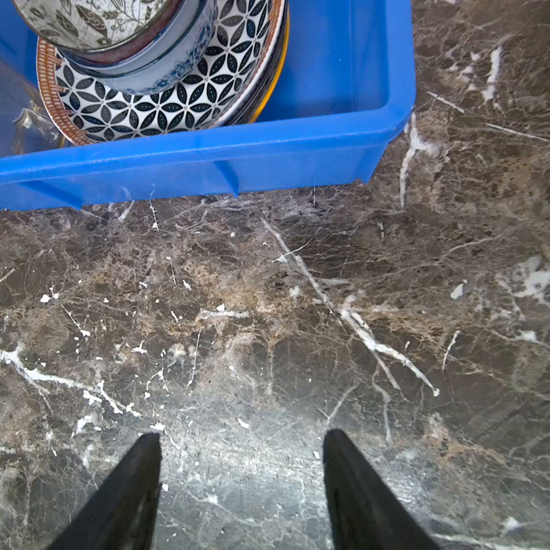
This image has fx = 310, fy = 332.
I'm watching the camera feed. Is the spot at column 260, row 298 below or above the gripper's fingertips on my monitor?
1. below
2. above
2
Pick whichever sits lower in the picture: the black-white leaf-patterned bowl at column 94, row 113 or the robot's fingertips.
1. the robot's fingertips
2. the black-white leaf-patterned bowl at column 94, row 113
1
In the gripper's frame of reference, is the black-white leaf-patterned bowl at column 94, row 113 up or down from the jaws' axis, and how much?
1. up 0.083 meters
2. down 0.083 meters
1
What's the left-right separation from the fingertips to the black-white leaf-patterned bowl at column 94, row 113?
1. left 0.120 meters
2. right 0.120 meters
1
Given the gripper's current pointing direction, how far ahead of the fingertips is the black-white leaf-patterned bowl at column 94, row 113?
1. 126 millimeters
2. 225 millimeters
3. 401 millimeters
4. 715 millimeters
2
